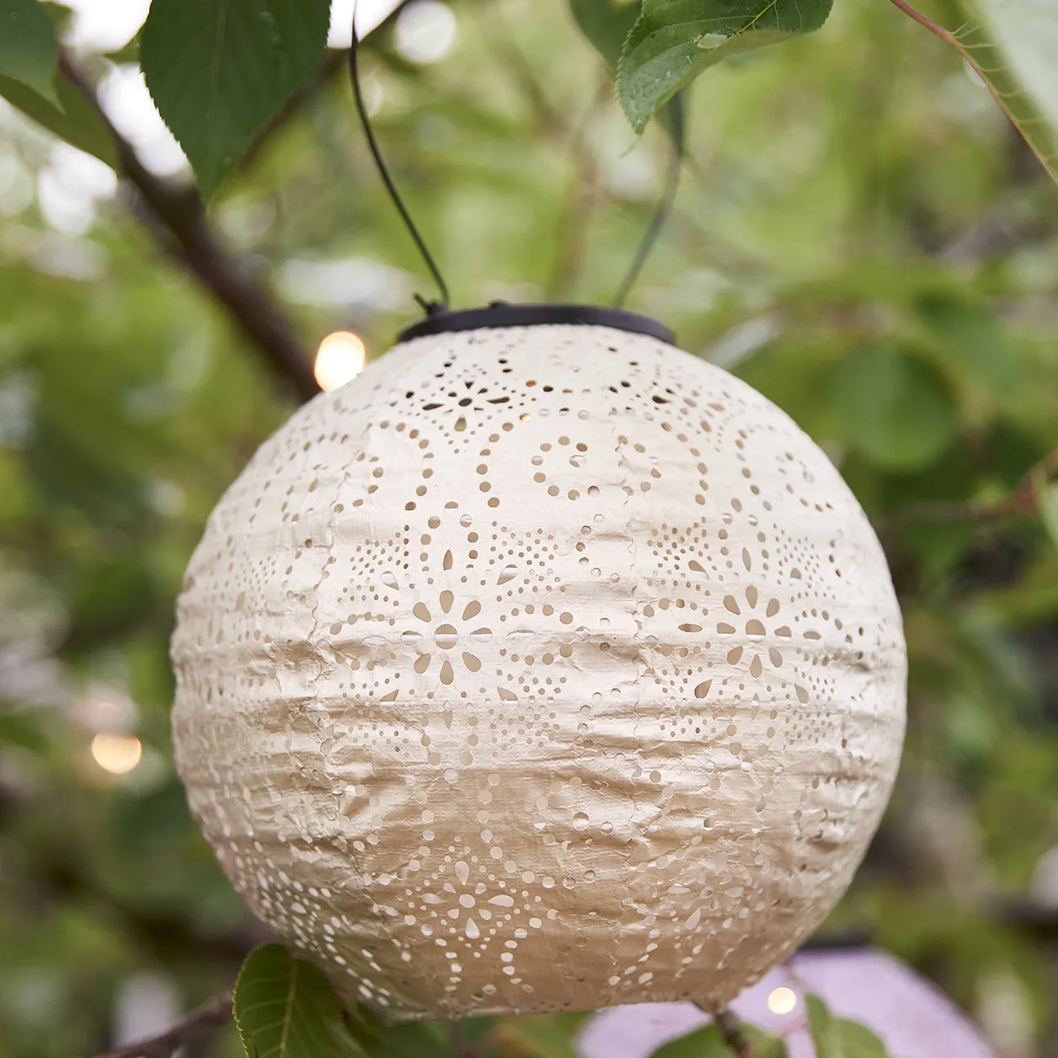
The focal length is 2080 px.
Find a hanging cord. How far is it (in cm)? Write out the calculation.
Pixel: (391, 185)
Edge pixels: (354, 4), (440, 313)
Apparent span = sqrt((440 - 354)^2 + (313 - 4)^2) = 321 px
Physical span: about 9.6 cm
Depth = focal length * physical span / apparent span = 2080 * 9.6 / 321 = 62.2 cm
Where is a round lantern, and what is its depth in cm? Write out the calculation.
Pixel: (541, 674)
Edge pixels: (178, 664), (903, 684)
Apparent span = sqrt((903 - 178)^2 + (684 - 664)^2) = 725 px
Physical span: about 17.9 cm
Depth = focal length * physical span / apparent span = 2080 * 17.9 / 725 = 51.4 cm
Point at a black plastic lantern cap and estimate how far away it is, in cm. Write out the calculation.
Pixel: (534, 318)
Edge pixels: (409, 325), (669, 330)
Apparent span = sqrt((669 - 409)^2 + (330 - 325)^2) = 260 px
Physical span: about 7.2 cm
Depth = focal length * physical span / apparent span = 2080 * 7.2 / 260 = 57.6 cm
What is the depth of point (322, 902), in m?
0.526
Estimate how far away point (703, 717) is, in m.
0.502
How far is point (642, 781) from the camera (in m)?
0.499
